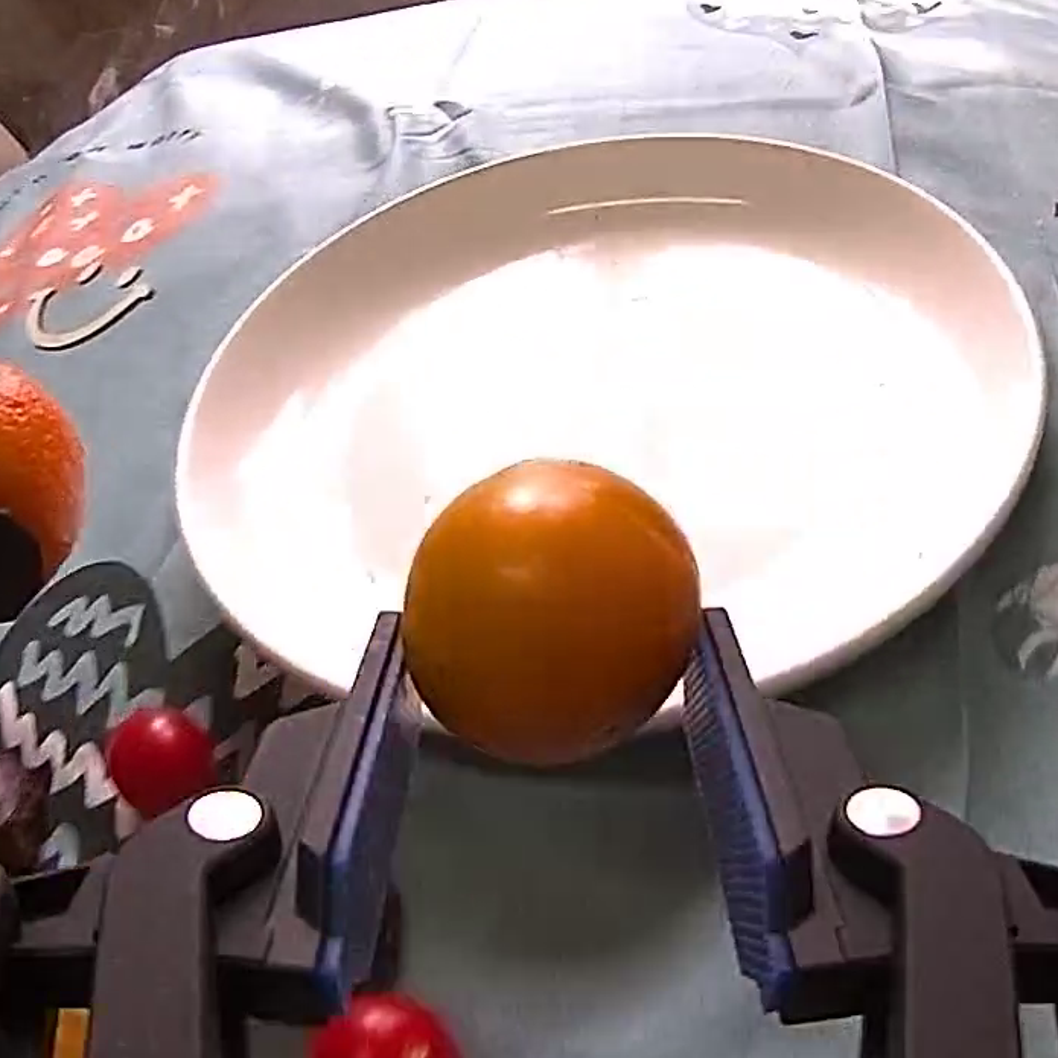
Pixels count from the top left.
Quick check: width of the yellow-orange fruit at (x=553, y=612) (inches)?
1.4 in.
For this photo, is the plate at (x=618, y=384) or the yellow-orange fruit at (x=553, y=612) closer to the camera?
The yellow-orange fruit.
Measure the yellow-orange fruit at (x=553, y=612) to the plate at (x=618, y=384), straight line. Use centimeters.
20.1 cm.
